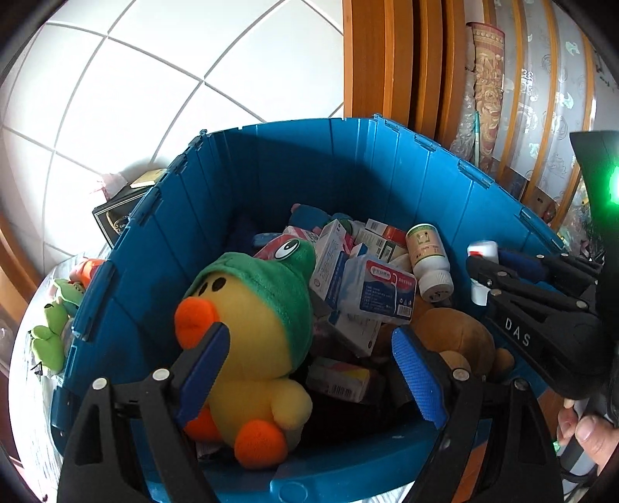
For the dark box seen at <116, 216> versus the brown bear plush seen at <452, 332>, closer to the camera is the brown bear plush.
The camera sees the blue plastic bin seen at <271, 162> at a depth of 504 millimeters.
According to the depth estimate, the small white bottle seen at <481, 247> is 151 millimeters from the camera.
